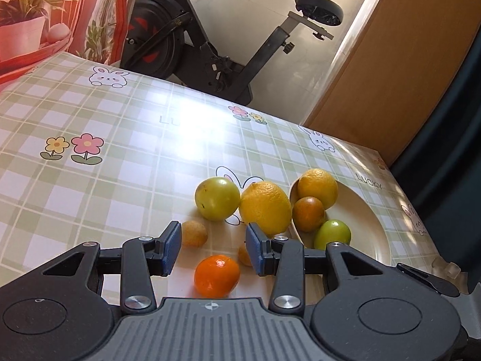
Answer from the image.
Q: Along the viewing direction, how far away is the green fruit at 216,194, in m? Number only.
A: 0.250
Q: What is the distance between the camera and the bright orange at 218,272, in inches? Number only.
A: 7.7
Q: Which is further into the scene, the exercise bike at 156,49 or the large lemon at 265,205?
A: exercise bike
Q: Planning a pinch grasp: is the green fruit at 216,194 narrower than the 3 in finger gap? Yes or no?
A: yes
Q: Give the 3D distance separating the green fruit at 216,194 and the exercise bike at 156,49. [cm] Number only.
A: 109.5
